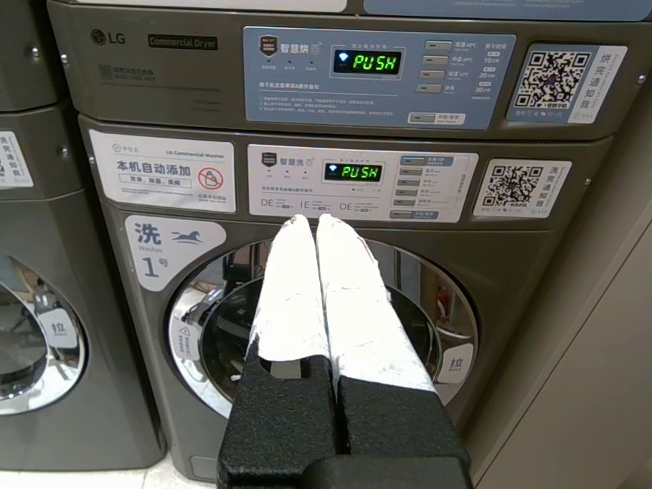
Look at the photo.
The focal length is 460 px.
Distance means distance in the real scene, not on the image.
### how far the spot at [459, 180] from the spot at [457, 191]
16 millimetres

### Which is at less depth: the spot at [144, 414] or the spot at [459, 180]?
the spot at [459, 180]

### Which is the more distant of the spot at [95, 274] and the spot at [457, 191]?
the spot at [95, 274]

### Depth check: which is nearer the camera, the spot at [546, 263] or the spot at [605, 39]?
the spot at [605, 39]

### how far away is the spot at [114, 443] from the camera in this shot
1068 millimetres

